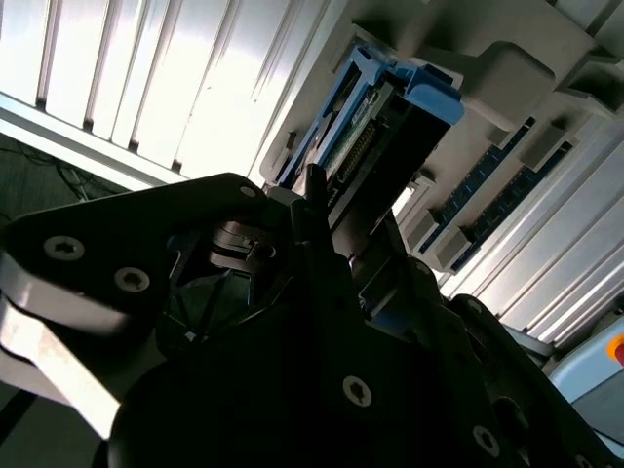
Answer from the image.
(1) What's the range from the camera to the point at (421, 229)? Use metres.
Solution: 0.341 metres
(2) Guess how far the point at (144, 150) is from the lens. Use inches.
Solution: 13.3 inches
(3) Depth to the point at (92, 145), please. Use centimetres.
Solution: 33.5 centimetres
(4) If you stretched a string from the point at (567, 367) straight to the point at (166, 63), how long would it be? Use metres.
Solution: 0.482 metres
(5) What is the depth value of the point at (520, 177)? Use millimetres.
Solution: 320 millimetres
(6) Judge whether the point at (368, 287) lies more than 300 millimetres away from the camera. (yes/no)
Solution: No
